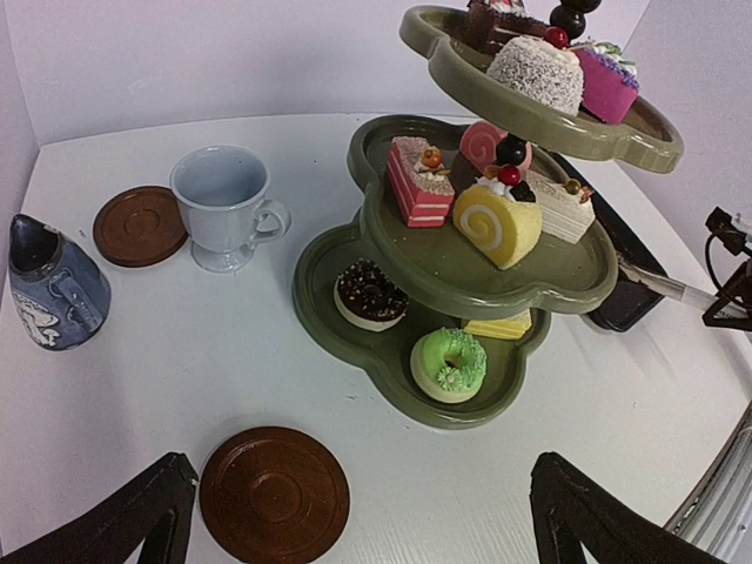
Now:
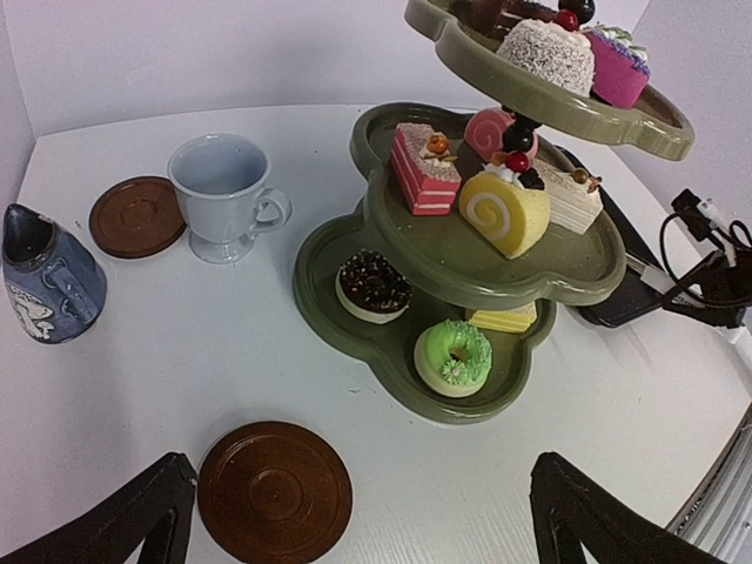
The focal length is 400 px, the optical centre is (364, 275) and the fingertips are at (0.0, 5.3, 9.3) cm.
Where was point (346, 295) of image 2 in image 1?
[343, 303]
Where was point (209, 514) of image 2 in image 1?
[211, 515]
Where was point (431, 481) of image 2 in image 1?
[427, 484]
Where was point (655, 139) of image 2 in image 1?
[643, 153]
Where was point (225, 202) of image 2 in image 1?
[226, 214]
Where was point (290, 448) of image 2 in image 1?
[290, 452]
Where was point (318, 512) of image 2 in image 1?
[316, 514]
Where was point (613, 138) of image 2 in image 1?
[601, 153]
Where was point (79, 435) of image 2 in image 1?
[82, 438]
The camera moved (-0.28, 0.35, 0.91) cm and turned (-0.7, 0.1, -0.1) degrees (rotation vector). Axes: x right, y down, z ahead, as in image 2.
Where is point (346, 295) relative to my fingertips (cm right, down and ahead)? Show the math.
In image 1: (343, 303)
Lens distortion: small
Corrected for the turn = (343, 303) rotated by (0.7, -0.1, 0.1) degrees = (342, 298)
Shift in x = 342 - 346 = -4 px, too small to triangulate
Depth: about 34.2 cm
Right of the camera = (x - centre x) * depth / focal length = (346 - 364) * 34.2 / 400 = -1.5 cm
Down from the camera = (y - centre y) * depth / focal length = (295 - 275) * 34.2 / 400 = 1.7 cm
From the fingertips = (right, down, depth) - fingertips = (-1.5, 1.7, 34.2) - (0.0, 5.3, 9.3) = (-1.5, -3.6, 24.9) cm
Would closing now pinch that exact spot? no
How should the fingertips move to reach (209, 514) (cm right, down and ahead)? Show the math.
In image 1: (211, 515)
Lens distortion: too large to triangulate
Depth: about 22.3 cm
Right of the camera: about -10.4 cm
Down from the camera: about 16.1 cm
From the fingertips = (right, down, depth) - fingertips = (-10.4, 16.1, 22.3) - (0.0, 5.3, 9.3) = (-10.4, 10.8, 13.0) cm
Would closing now pinch that exact spot? no
